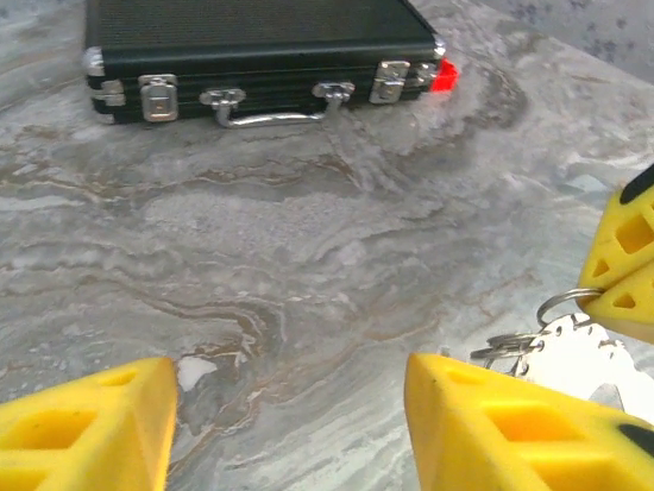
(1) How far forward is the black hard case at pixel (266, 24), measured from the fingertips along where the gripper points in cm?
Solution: approximately 34.2 cm
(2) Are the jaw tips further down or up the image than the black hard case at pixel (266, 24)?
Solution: down
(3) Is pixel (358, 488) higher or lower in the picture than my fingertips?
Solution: lower
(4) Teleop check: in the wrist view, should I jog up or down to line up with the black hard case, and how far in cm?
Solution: up by 4.2 cm
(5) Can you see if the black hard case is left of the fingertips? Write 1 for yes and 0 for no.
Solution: 1
